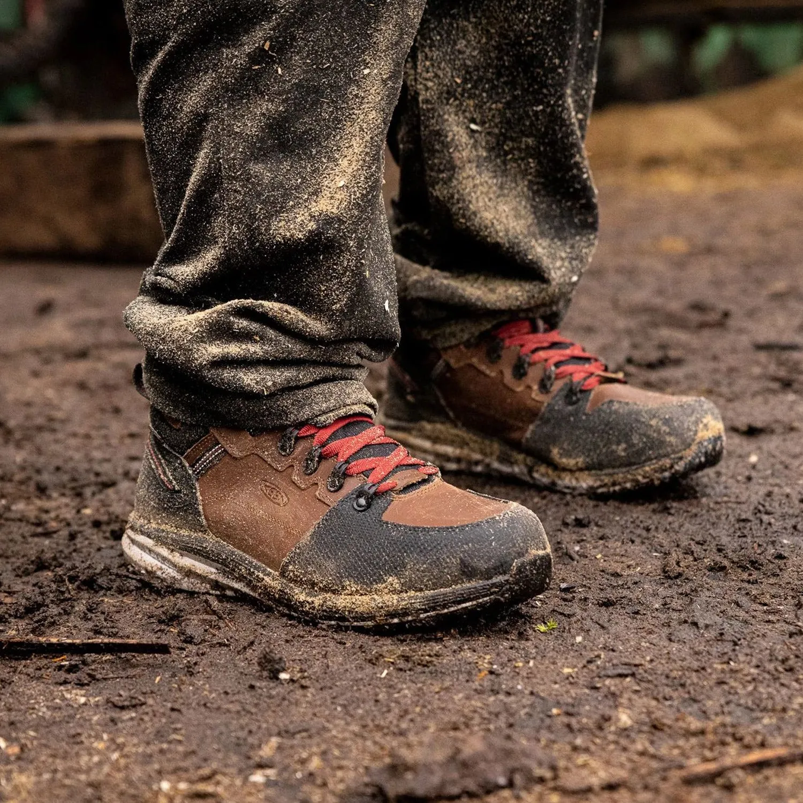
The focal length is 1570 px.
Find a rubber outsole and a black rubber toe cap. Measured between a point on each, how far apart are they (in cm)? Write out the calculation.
Rubber outsole: at (308, 604), depth ≈ 105.6 cm
Black rubber toe cap: at (409, 551), depth ≈ 104.2 cm
Gap across the image ≈ 7.7 cm
Depth gap = 105.6 − 104.2 = 1.4 cm
Straight-line distance = √(gap across the image² + depth gap²) = √(7.7² + 1.4²) = 7.8 cm
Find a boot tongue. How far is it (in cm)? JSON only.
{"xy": [372, 448], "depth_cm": 109.0}
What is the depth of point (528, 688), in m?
0.972
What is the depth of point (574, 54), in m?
1.237
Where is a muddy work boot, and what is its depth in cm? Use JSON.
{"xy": [328, 524], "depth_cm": 106.5}
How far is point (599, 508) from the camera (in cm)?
125.2
